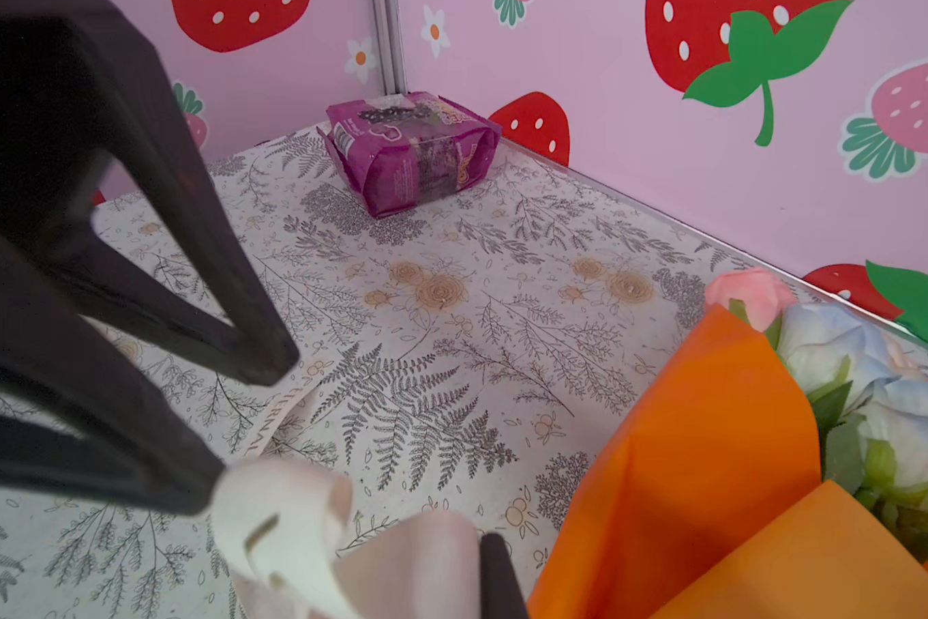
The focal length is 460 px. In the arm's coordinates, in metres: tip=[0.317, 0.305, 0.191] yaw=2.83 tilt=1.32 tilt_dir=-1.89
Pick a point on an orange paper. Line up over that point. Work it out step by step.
Orange paper: pixel (708, 461)
Where the gripper would land: below the image
Error right in the image ≈ 0.117 m
Error up in the image ≈ 0.083 m
Image right, in the arm's axes = (cos(yaw), sin(yaw)) = (cos(2.83), sin(2.83)) = (-0.952, 0.307)
Image up, in the arm's axes = (-sin(yaw), cos(yaw)) = (-0.307, -0.952)
Move = error right * image right + error up * image up = 0.117 * (-0.952, 0.307) + 0.083 * (-0.307, -0.952) = (-0.137, -0.043) m
New position = tip + move = (0.317, 0.305) + (-0.137, -0.043) = (0.180, 0.262) m
Distance to move = sqrt((-0.137)^2 + (-0.043)^2) = 0.144 m
Lined up already (within 0.02 m)? 0.144 >= 0.02, so no
